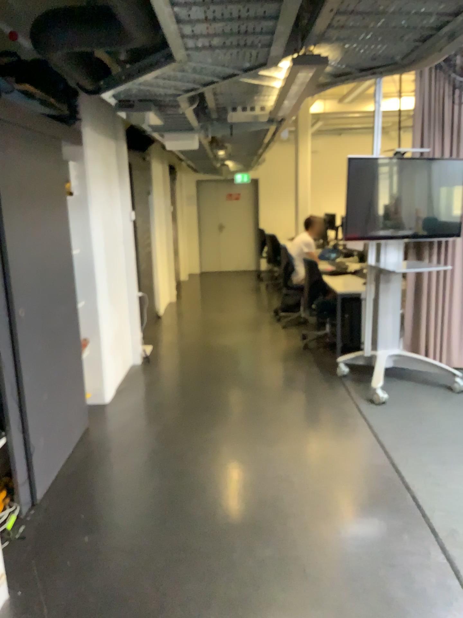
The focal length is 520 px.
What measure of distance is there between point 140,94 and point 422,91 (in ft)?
9.35

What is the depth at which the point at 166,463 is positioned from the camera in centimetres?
317

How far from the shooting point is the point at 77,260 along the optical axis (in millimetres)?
3713

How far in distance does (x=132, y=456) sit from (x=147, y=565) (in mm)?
1015

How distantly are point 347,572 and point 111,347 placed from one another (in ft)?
9.03

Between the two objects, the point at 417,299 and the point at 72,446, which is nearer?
the point at 72,446

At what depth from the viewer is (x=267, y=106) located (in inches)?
120

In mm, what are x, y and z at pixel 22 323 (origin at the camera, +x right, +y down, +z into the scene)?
(-1070, 109, 2654)

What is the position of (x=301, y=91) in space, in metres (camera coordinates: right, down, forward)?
(0.38, -1.11, 2.74)

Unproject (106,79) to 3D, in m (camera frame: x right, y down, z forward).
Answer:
(-0.60, -1.07, 2.48)

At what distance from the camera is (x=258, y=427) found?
363 centimetres

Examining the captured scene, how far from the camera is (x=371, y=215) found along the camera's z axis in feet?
13.4

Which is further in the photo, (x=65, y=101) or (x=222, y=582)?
(x=65, y=101)

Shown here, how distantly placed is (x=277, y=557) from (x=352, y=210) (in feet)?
8.60

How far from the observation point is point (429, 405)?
3.88 meters

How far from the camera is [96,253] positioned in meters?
3.94

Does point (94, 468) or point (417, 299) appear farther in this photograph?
point (417, 299)

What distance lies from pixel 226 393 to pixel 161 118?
2.19 m

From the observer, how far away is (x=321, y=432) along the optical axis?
353 cm

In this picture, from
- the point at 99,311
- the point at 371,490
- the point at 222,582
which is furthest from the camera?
the point at 99,311

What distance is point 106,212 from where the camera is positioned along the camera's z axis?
4.18 meters

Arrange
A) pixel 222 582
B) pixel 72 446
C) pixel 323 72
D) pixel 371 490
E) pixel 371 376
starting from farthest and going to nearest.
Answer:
1. pixel 371 376
2. pixel 72 446
3. pixel 371 490
4. pixel 323 72
5. pixel 222 582

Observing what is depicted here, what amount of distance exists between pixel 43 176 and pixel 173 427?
1.88 metres
